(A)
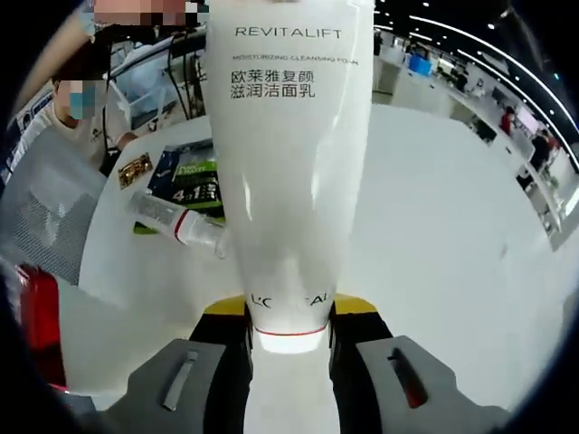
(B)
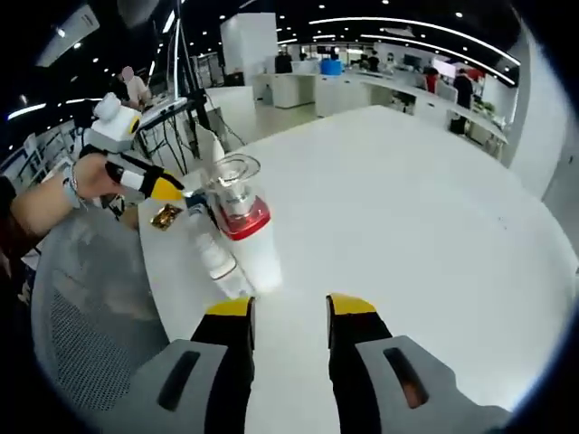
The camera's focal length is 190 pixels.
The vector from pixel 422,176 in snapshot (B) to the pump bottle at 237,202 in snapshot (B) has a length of 432 millimetres.
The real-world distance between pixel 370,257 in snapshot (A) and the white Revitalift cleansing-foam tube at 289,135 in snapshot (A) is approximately 144 millimetres.
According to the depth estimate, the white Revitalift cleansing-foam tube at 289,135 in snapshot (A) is 47 millimetres from the camera.
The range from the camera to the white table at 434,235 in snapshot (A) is 171 millimetres.
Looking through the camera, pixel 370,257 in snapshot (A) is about 157 millimetres away.
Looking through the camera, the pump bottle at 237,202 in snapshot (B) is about 130 millimetres away.
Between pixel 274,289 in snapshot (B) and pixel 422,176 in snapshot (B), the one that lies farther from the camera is pixel 422,176 in snapshot (B).
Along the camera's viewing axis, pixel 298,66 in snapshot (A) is 38 millimetres out.
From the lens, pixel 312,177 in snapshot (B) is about 387 millimetres away.
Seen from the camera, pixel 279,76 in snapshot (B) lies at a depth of 2856 millimetres.
